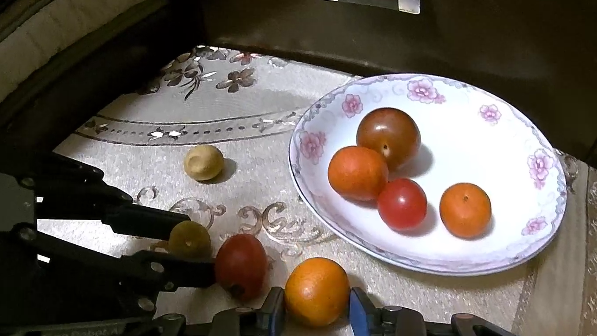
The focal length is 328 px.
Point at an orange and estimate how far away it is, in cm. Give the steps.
Position in the image: (317, 291)
Edges: (317, 257), (317, 328)
Size in pixels = 328 - 257 = 71 px
Actual size: about 3.0 cm
Distance from the camera = focal length * actual size / size in pixels = 328 * 3.0 / 71 = 13.9 cm
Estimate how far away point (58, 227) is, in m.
0.20
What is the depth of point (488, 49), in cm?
21.1
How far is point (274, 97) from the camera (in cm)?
28.4
